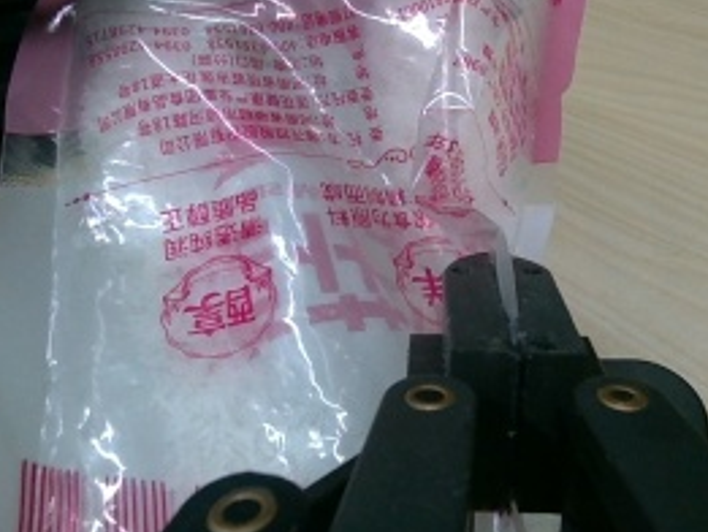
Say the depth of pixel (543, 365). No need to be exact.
Approximately 0.08m.

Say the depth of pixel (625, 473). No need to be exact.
Approximately 0.05m.

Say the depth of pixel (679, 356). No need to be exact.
Approximately 0.22m.

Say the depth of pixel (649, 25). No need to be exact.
Approximately 0.34m.

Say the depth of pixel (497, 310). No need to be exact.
Approximately 0.09m.

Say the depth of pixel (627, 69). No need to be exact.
Approximately 0.33m.

